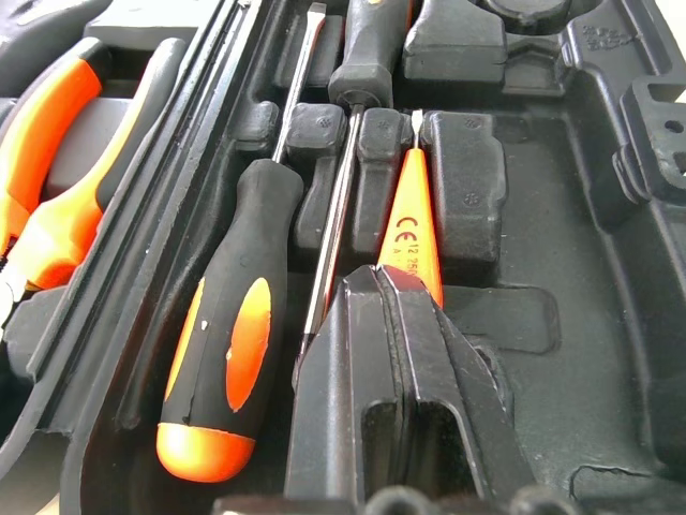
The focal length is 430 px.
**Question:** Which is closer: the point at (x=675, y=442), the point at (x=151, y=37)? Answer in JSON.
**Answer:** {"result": "point at (x=675, y=442)"}

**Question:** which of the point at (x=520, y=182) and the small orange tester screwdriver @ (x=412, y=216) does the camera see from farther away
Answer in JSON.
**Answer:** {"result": "point at (x=520, y=182)"}

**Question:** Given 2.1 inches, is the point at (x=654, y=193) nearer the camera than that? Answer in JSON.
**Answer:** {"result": false}

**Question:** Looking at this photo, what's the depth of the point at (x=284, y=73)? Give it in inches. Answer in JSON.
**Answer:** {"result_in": 5.8}

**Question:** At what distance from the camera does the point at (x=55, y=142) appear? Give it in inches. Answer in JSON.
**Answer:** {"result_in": 5.3}

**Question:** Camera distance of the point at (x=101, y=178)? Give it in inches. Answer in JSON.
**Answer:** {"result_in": 4.7}

